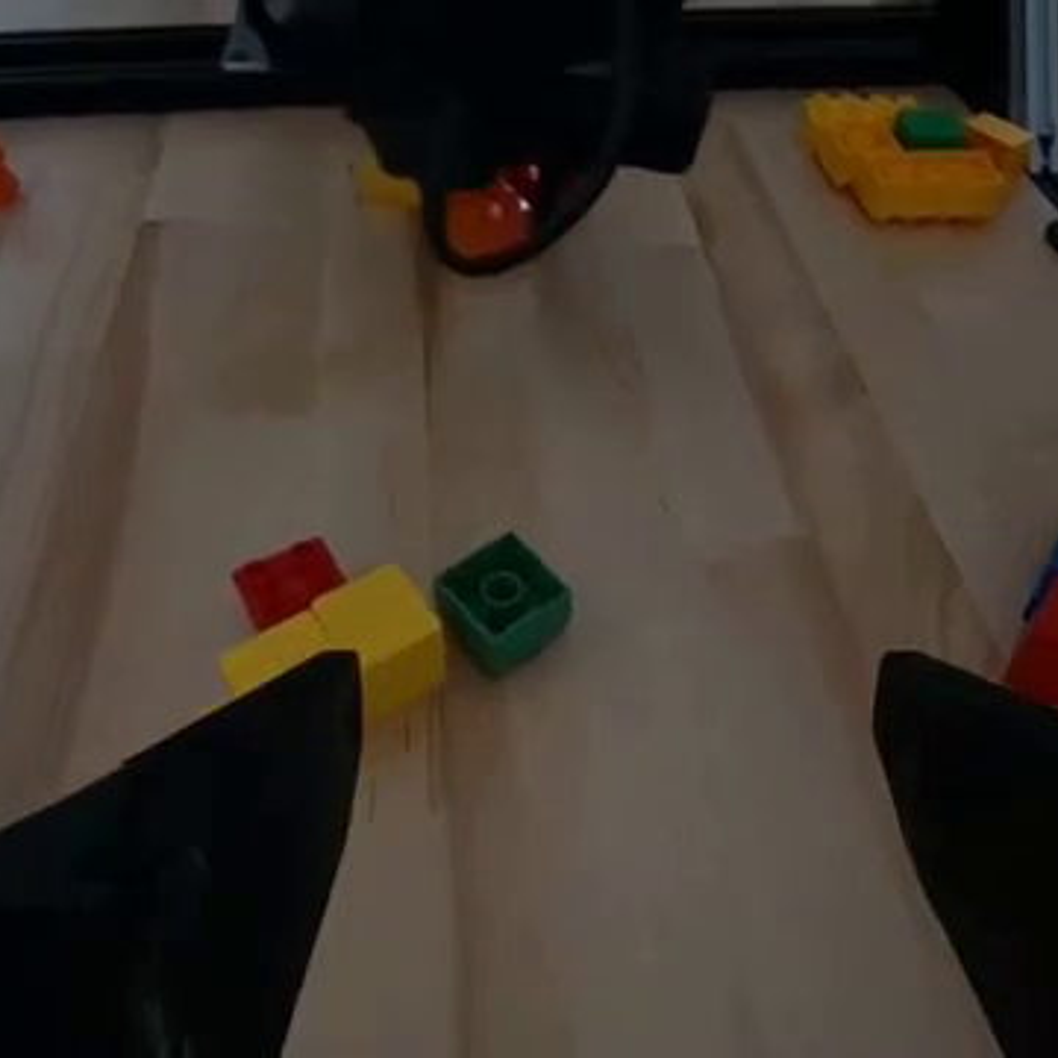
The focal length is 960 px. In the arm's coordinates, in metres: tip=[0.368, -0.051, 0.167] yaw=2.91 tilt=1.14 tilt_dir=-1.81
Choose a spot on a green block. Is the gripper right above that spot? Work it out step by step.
Green block: pixel (504, 601)
Spot straight below the gripper: below the image
Error right in the image ≈ -0.024 m
Error up in the image ≈ 0.139 m
Image right, in the arm's axes = (cos(yaw), sin(yaw)) = (cos(2.91), sin(2.91)) = (-0.973, 0.230)
Image up, in the arm's axes = (-sin(yaw), cos(yaw)) = (-0.230, -0.973)
Move = error right × image right + error up × image up = -0.024 × (-0.973, 0.230) + 0.139 × (-0.230, -0.973) = (-0.009, -0.141) m
Target = tip + move = (0.368, -0.051) + (-0.009, -0.141) = (0.359, -0.192) m
Distance to move = √((-0.009)² + (-0.141)²) = 0.141 m
Lined up (within 0.02 m)? 0.141 ≥ 0.02, so no
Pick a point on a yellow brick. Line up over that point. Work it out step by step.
Yellow brick: pixel (374, 615)
Spot straight below the gripper: below the image
Error right in the image ≈ -0.061 m
Error up in the image ≈ 0.121 m
Image right, in the arm's axes = (cos(yaw), sin(yaw)) = (cos(2.91), sin(2.91)) = (-0.973, 0.230)
Image up, in the arm's axes = (-sin(yaw), cos(yaw)) = (-0.230, -0.973)
Move = error right × image right + error up × image up = -0.061 × (-0.973, 0.230) + 0.121 × (-0.230, -0.973) = (0.032, -0.132) m
Target = tip + move = (0.368, -0.051) + (0.032, -0.132) = (0.400, -0.183) m
Distance to move = √(0.032² + (-0.132)²) = 0.136 m
Lined up to begin with (within 0.02 m)? 0.136 ≥ 0.02, so no
